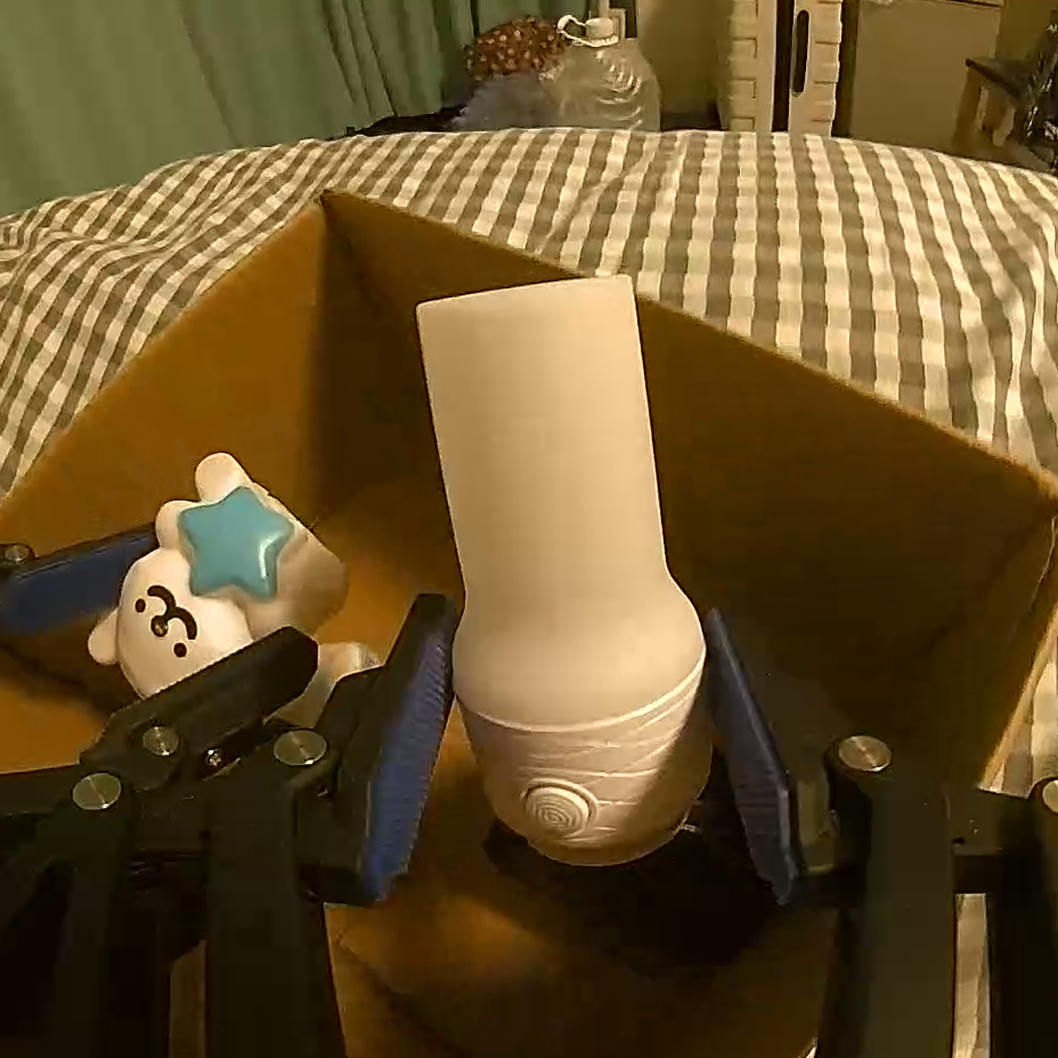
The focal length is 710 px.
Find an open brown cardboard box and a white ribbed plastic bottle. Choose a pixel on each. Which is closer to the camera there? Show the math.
Open brown cardboard box: at (811, 469), depth ≈ 14.3 cm
White ribbed plastic bottle: at (559, 523), depth ≈ 9.2 cm
Comparison: 9.2 < 14.3
Closer to the camera: white ribbed plastic bottle
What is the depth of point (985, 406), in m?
0.213
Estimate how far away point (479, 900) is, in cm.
17.0
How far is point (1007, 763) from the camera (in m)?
0.158
